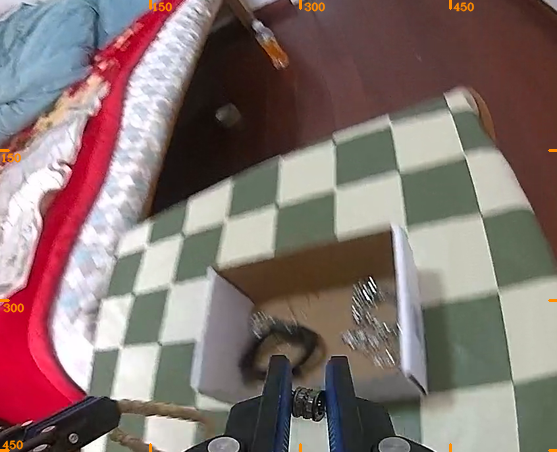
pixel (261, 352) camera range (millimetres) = 389
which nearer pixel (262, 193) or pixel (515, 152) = pixel (262, 193)
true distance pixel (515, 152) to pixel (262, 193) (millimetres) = 722
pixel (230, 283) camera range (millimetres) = 403
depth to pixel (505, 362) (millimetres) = 271
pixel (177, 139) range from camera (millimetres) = 1764
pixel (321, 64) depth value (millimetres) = 1551
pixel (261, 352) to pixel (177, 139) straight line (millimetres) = 1533
